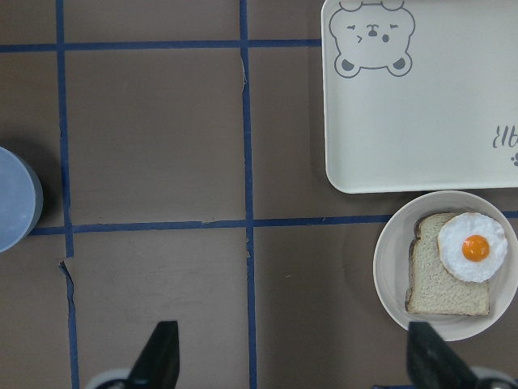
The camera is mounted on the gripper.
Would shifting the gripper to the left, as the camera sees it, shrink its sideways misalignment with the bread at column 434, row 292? no
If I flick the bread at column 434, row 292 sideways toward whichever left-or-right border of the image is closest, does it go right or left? right
